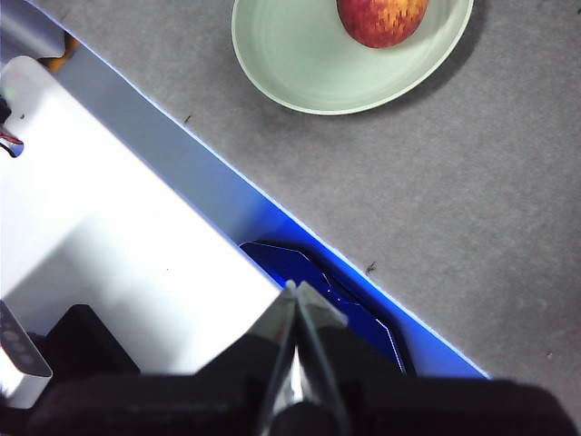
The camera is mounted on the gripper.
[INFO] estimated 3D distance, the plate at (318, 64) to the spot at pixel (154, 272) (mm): 234
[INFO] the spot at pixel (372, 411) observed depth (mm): 54
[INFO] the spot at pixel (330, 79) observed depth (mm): 353
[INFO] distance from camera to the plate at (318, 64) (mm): 361
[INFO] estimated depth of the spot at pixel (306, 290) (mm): 126
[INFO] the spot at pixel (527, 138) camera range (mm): 299
